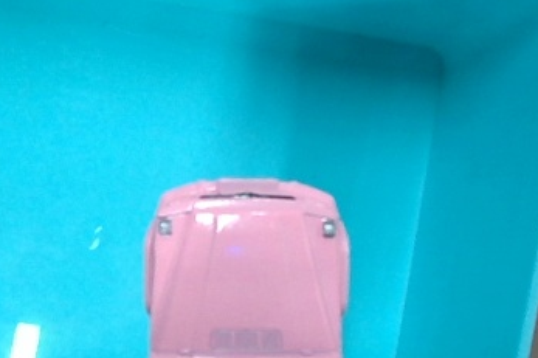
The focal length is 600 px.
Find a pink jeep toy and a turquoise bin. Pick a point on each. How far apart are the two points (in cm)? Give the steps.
Pink jeep toy: at (247, 256), depth ≈ 15.8 cm
Turquoise bin: at (37, 42), depth ≈ 27.1 cm
Offset across the image ≈ 13.7 cm
Depth offset = 27.1 − 15.8 = 11.3 cm
Straight-line distance = √(offset across the image² + depth offset²) = √(13.7² + 11.3²) = 17.8 cm
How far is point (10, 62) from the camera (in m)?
0.271
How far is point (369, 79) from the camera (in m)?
0.292
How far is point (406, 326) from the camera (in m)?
0.301
